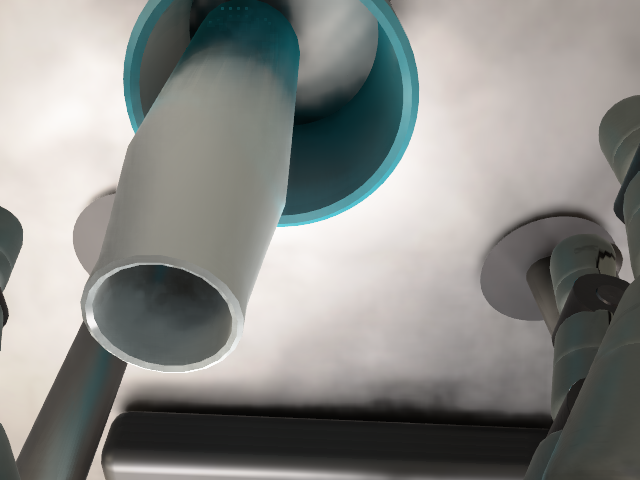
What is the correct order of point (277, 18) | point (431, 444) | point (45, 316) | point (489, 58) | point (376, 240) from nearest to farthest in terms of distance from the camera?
point (277, 18) < point (489, 58) < point (376, 240) < point (45, 316) < point (431, 444)

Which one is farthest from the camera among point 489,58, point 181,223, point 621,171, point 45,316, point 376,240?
point 45,316

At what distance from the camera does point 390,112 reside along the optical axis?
166mm

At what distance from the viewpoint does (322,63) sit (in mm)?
202

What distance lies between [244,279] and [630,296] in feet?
0.187

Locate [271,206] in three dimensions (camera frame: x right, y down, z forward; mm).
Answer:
(-10, -7, 115)

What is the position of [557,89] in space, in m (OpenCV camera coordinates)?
(0.088, -0.056, 0.214)

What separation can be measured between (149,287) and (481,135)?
6.10 inches

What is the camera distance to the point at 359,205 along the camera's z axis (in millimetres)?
244

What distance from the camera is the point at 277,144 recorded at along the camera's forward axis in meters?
0.126

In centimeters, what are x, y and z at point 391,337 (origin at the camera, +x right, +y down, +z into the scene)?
(3.6, 4.9, 28.9)

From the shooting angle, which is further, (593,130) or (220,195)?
(593,130)

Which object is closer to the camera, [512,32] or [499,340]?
[512,32]

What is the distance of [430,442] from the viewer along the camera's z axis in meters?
0.312

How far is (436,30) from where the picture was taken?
20.1 centimetres

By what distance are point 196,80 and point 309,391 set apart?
22.0 centimetres

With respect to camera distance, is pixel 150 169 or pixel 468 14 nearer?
pixel 150 169

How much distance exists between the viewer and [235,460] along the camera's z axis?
29.8cm

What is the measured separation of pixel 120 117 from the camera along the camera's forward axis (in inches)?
8.69

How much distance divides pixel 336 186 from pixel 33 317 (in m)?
0.189

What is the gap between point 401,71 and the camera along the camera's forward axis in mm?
145

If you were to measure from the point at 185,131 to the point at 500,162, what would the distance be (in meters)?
0.156

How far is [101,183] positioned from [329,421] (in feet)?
0.579
